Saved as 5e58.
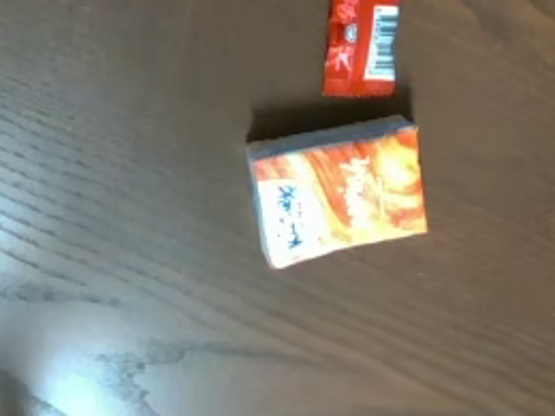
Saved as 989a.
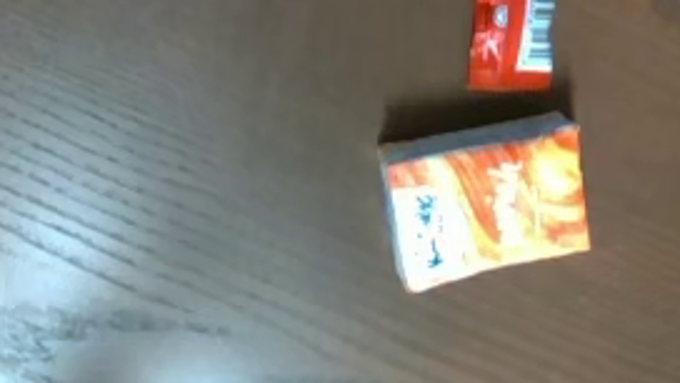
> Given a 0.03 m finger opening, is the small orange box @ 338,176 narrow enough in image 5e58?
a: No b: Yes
a
